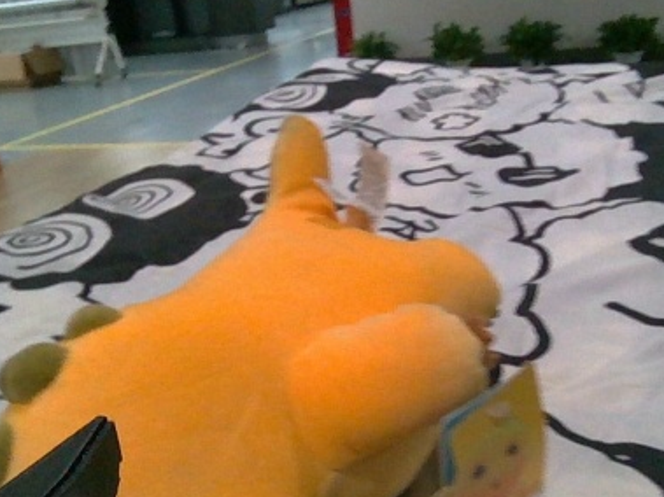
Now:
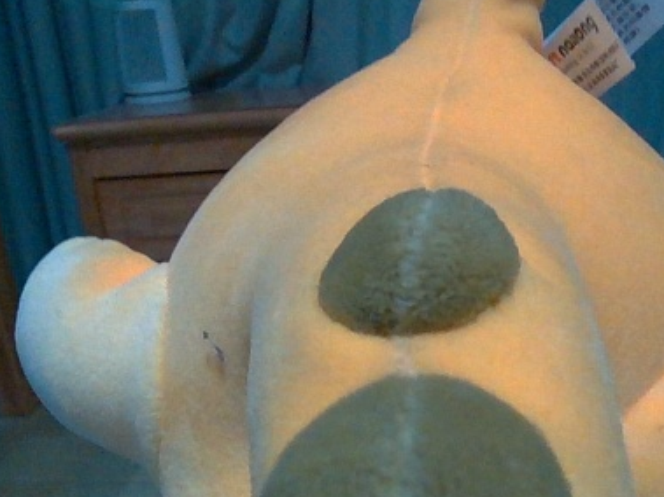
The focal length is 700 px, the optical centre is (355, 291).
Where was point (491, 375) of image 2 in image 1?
moved
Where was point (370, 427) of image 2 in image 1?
moved
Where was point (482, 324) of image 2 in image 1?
moved
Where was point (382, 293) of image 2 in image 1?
moved
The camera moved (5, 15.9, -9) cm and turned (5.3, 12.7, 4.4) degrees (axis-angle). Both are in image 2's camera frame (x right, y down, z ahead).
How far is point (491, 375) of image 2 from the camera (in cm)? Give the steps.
Match in image 1: it moved, so can't triangulate
Depth ≈ 6.4 cm
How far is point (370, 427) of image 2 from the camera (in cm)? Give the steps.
Match in image 1: it moved, so can't triangulate
Depth ≈ 6.2 cm
